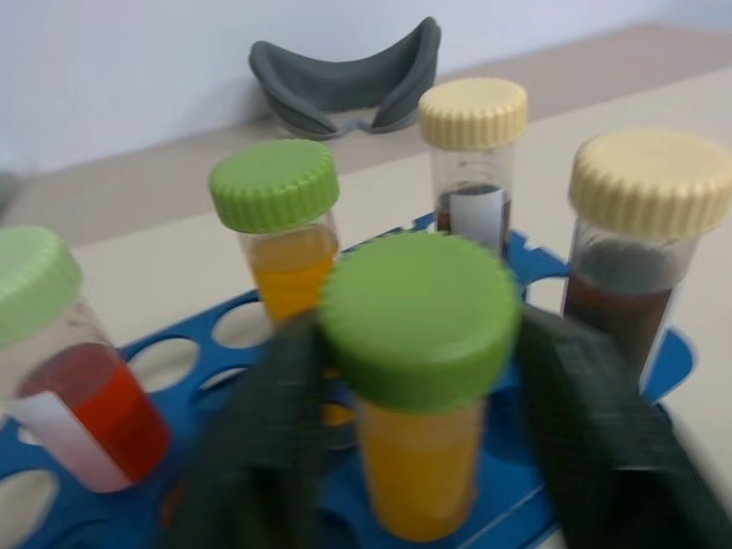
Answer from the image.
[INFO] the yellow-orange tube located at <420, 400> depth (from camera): 3.2 in
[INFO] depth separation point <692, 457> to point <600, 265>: 2.3 in
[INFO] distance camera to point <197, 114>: 19.8 in
